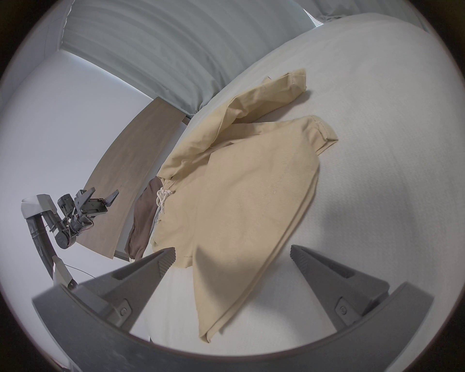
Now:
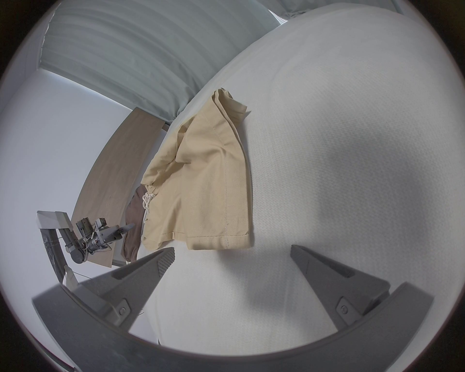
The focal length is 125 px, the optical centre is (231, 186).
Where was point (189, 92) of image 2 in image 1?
[214, 86]
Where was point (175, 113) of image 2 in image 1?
[198, 107]
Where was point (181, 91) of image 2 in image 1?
[206, 85]
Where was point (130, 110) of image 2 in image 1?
[151, 99]
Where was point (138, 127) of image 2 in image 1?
[158, 117]
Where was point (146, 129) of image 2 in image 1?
[166, 120]
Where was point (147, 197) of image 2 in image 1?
[163, 194]
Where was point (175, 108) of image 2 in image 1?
[198, 101]
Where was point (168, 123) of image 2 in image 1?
[190, 116]
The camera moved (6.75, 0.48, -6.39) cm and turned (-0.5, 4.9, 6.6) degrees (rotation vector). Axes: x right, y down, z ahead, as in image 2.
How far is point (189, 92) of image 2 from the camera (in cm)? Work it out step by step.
Match in image 1: (214, 86)
Lens distortion: too large to triangulate
Depth: about 97.9 cm
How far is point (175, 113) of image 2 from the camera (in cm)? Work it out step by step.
Match in image 1: (198, 107)
Lens distortion: too large to triangulate
Depth: about 117.9 cm
